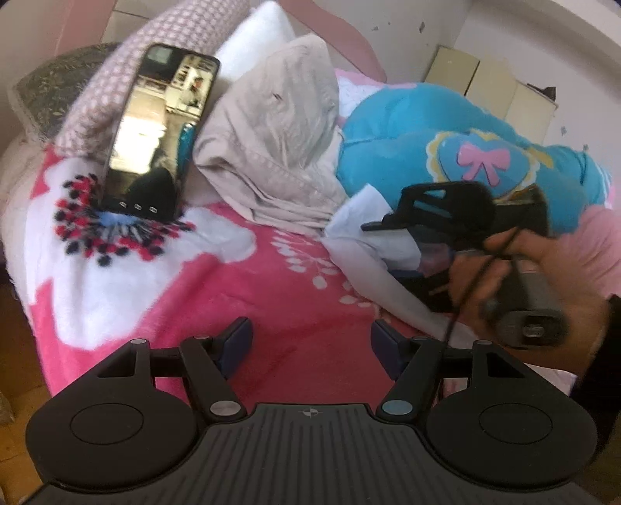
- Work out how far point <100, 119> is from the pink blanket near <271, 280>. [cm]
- 21.8 centimetres.
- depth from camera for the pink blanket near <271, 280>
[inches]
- 8.5 inches.
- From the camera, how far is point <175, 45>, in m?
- 0.209 metres.
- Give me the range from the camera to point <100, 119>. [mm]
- 188 millimetres.
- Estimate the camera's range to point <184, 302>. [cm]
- 15.4 centimetres.
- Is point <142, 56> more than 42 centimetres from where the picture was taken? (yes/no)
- No.
